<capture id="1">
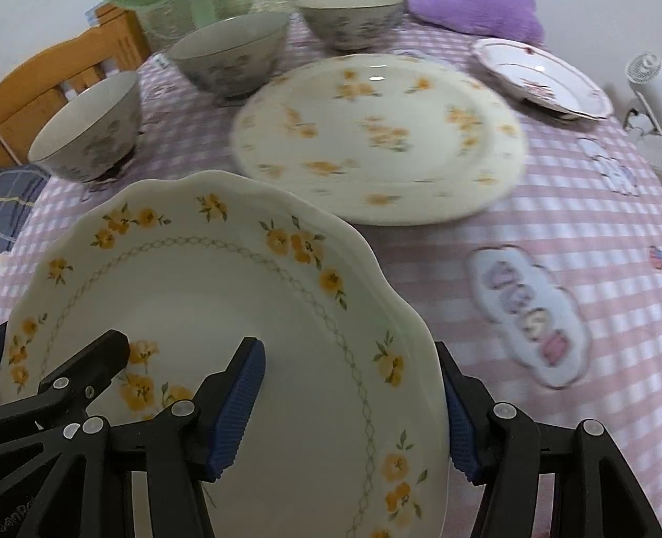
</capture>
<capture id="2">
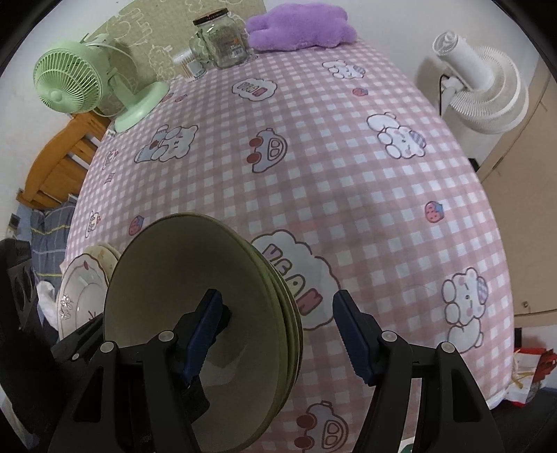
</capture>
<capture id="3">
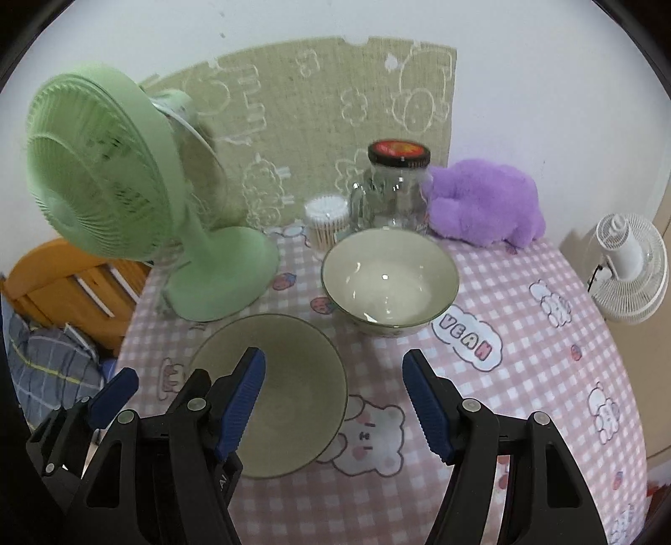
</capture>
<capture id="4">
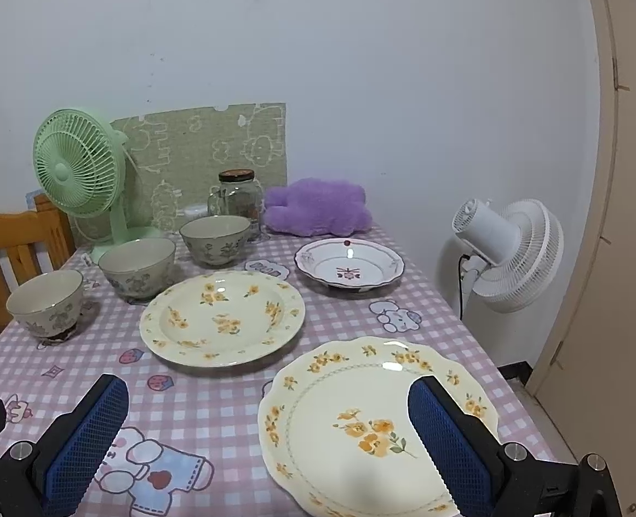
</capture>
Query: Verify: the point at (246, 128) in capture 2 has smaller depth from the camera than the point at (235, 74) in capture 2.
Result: yes
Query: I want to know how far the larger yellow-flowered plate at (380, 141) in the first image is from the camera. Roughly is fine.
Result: About 9 inches from the camera.
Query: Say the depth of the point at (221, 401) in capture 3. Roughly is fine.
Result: Close to 3 inches.
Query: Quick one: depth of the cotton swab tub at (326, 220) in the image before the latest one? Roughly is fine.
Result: Around 11 inches.
